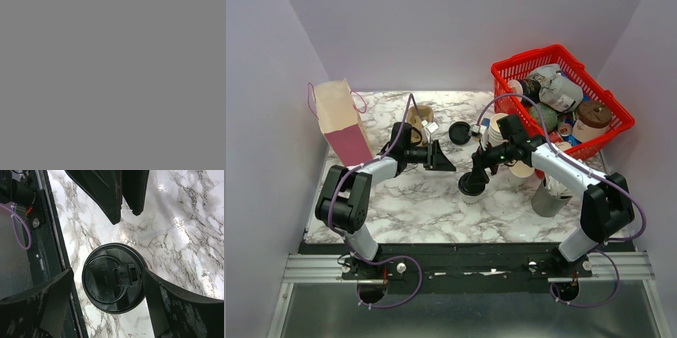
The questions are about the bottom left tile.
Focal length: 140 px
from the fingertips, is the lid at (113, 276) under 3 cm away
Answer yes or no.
yes
